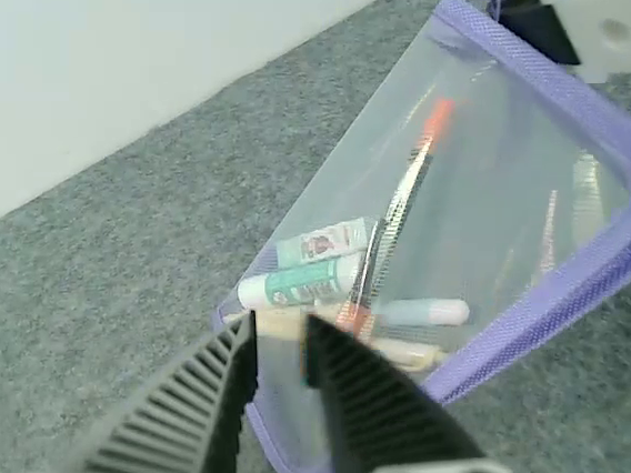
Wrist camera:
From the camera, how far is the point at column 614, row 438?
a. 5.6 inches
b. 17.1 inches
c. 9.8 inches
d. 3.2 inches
c.

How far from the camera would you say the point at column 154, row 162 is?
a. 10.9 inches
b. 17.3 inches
b.

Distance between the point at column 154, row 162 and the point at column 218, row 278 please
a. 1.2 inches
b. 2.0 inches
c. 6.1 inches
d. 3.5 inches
c.

